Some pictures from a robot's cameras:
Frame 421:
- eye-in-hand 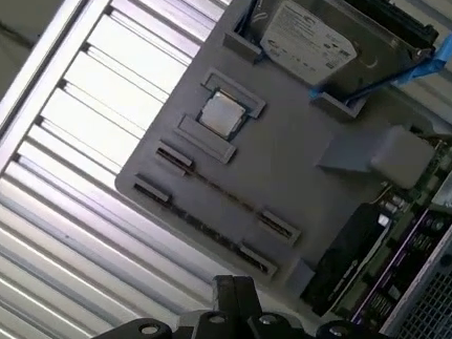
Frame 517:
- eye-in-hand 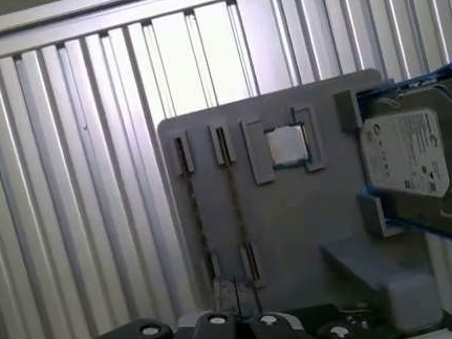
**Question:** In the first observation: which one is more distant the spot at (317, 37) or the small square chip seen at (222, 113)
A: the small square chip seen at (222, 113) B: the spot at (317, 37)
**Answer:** A

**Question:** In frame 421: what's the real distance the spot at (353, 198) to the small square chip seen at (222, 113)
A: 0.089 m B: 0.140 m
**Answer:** B

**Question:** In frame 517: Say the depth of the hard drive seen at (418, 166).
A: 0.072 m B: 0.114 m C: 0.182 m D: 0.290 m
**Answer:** D

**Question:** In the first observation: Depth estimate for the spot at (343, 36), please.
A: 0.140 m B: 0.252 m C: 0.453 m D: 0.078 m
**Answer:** B

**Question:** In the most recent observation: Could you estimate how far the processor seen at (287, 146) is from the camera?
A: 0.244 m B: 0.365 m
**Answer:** B

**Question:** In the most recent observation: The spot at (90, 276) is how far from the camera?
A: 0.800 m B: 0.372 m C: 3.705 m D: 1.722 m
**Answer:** B

